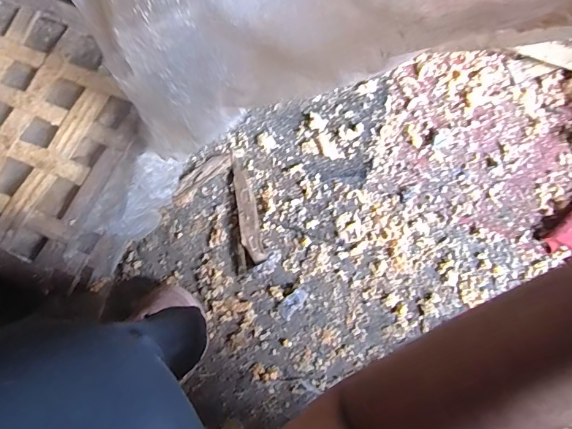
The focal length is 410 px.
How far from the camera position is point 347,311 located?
581 mm

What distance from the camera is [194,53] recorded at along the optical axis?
1.040 ft

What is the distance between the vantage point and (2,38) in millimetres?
550

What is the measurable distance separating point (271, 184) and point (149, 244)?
0.664 feet

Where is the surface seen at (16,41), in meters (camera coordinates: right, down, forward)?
(-0.362, -0.232, 0.548)

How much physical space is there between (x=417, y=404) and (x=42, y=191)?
0.474 meters

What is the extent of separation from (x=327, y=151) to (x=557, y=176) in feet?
1.156

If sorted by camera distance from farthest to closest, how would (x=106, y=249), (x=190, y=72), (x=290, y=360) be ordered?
(x=290, y=360) > (x=106, y=249) > (x=190, y=72)

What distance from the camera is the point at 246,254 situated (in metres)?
0.582

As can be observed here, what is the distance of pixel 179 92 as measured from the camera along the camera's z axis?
366 millimetres

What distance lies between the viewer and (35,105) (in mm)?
521

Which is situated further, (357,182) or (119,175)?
(357,182)

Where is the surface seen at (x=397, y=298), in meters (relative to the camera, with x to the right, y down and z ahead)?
(0.159, 0.119, 0.581)

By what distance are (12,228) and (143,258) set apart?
171 mm

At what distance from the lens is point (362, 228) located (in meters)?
0.595

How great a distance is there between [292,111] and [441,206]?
0.864 ft

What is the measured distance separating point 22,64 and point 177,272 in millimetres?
346

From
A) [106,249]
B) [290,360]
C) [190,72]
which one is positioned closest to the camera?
[190,72]

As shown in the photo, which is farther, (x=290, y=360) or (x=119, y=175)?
(x=290, y=360)

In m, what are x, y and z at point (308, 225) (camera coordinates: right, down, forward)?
(0.033, 0.016, 0.594)

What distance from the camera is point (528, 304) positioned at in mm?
207

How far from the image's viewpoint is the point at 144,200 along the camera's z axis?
525 millimetres

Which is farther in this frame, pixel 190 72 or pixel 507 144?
pixel 507 144
